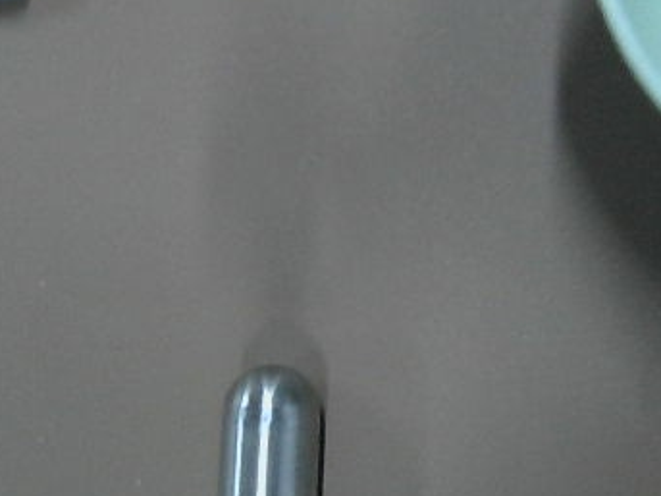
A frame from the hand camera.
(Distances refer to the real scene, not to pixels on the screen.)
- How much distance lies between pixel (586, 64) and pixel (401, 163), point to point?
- The distance is about 0.050 metres.
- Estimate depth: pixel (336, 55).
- Around 0.229 metres.
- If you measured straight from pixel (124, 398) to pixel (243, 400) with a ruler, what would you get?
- I'd say 0.047 metres.
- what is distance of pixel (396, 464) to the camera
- Depth: 0.228 metres.
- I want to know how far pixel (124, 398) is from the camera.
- Roughly 0.255 metres.
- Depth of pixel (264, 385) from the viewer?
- It's 0.225 metres away.
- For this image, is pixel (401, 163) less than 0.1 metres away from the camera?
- No
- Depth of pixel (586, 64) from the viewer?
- I'd estimate 0.209 metres.
